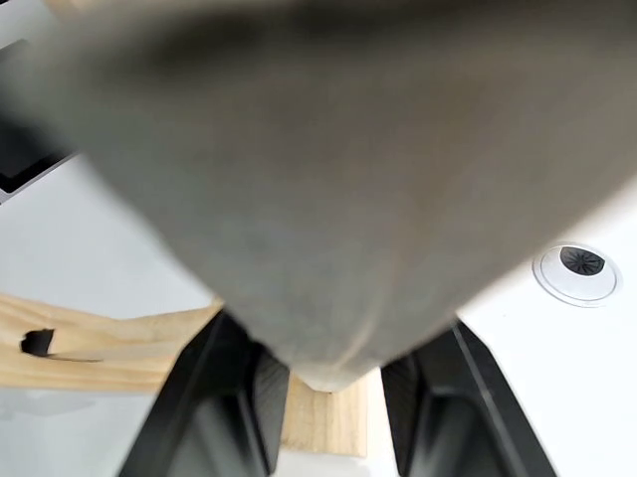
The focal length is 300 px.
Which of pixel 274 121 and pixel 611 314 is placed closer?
pixel 274 121

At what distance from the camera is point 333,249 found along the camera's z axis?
1.61 inches

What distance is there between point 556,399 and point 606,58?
205 mm

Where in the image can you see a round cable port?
(577,270)

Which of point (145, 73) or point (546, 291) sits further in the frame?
point (546, 291)

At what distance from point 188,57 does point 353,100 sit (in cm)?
1.8

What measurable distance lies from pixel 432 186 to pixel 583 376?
0.698 ft

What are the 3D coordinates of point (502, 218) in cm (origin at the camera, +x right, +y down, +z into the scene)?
(2.2, -0.4, 3.7)

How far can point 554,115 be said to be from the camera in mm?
31

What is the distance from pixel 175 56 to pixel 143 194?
0.052 feet

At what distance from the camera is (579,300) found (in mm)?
197

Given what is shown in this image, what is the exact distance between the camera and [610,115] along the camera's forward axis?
0.099 feet

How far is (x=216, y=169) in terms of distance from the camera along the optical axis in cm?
3.5

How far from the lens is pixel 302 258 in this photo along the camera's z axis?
0.04m

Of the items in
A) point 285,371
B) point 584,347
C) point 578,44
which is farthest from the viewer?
point 584,347

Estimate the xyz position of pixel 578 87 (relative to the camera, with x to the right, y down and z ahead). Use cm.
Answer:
(2.6, -1.7, 3.0)

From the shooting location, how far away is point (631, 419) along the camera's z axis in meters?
0.16

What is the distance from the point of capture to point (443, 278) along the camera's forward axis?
0.145 ft
